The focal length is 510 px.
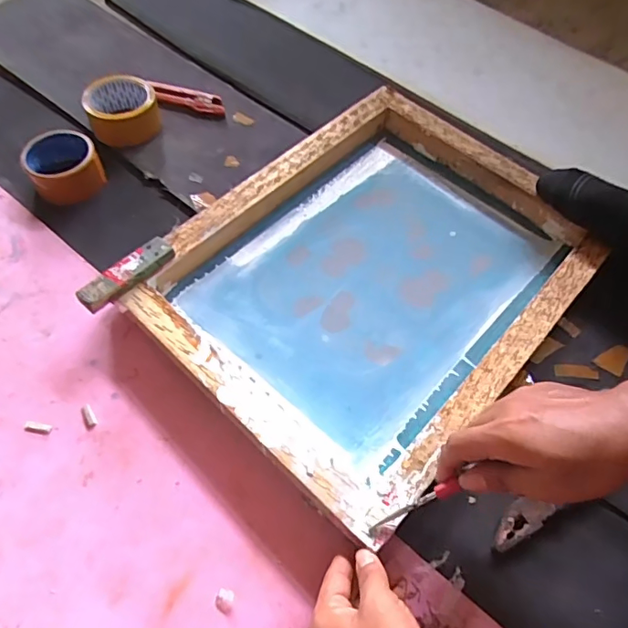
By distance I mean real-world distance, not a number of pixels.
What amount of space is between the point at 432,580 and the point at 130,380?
1.125 feet

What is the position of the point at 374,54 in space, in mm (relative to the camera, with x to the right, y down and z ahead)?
(100, -428, 838)

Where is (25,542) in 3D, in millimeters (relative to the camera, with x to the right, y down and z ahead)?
(-249, 197, 438)

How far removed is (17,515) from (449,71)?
81.1 centimetres

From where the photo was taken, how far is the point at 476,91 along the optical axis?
791mm

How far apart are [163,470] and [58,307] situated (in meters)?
0.224

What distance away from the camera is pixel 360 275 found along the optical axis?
584mm

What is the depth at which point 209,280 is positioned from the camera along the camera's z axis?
22.67 inches

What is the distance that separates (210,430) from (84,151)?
396 millimetres

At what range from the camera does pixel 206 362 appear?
48.5 cm

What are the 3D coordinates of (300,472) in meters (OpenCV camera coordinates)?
(-0.011, 0.136, 0.437)

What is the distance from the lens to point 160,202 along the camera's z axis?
0.645 meters

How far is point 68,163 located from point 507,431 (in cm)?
59.1

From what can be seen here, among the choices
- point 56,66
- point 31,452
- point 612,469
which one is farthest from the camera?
point 56,66

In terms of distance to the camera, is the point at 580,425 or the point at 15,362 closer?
the point at 580,425

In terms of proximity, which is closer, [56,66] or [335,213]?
[335,213]

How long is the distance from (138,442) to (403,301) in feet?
1.026

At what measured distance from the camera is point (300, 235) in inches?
24.03

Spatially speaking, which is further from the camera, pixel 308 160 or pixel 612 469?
pixel 308 160

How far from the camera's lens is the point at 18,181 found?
2.137ft

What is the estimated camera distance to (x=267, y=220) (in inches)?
24.49

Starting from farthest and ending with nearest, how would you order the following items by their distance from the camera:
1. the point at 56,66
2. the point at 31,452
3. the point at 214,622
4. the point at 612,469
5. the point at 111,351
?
the point at 56,66 > the point at 111,351 > the point at 31,452 > the point at 214,622 > the point at 612,469

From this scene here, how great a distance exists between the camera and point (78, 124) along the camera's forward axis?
710 millimetres
